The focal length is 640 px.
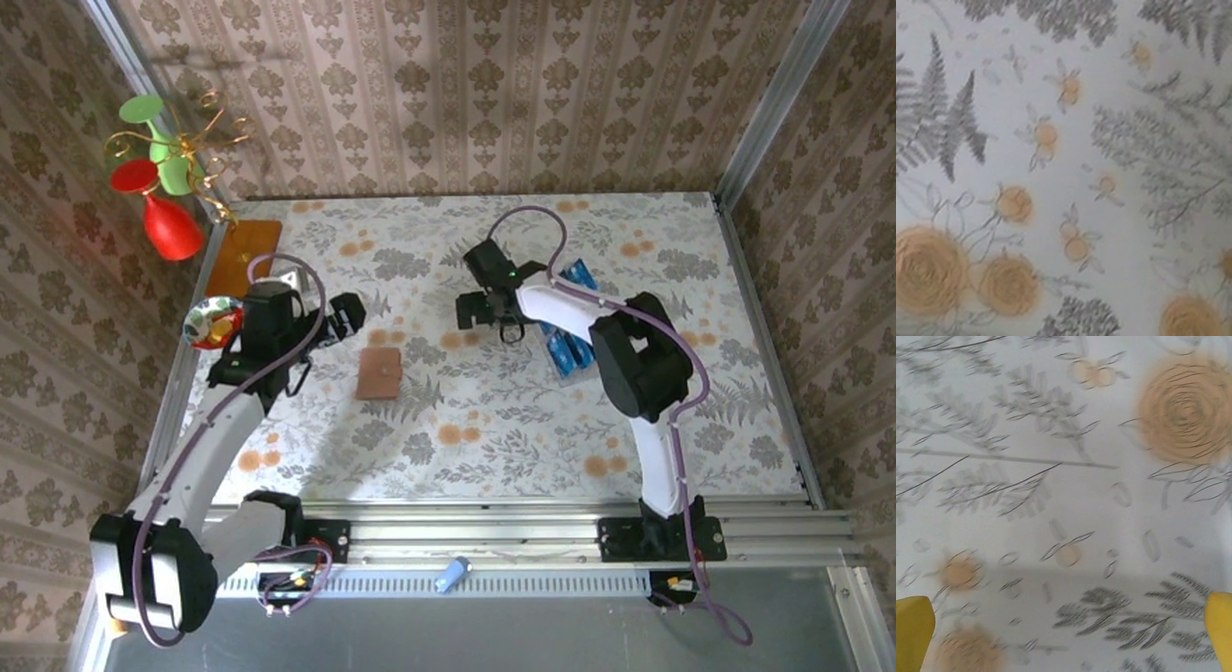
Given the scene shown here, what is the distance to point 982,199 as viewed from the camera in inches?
12.05

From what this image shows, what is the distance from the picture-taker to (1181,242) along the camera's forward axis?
0.360 metres

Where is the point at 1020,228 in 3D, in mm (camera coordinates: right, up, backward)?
(-22, -29, -311)

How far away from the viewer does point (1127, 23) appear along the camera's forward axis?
15.60 inches

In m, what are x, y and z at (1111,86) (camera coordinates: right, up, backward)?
(0.026, 0.047, -0.372)

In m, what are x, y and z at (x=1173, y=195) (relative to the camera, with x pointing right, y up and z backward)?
(0.061, -0.015, -0.369)

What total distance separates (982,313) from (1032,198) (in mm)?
63

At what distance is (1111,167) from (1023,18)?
9.5cm

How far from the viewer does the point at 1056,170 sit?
33.3cm

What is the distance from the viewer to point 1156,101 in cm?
38.7

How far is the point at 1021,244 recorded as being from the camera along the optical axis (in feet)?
1.014

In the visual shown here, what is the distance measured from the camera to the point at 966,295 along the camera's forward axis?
286 mm

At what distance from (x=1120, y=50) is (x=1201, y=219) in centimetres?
10.9

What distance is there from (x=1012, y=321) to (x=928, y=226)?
0.058 m

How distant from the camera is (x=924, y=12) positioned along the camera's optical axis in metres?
0.323

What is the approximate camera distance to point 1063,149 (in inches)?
13.38
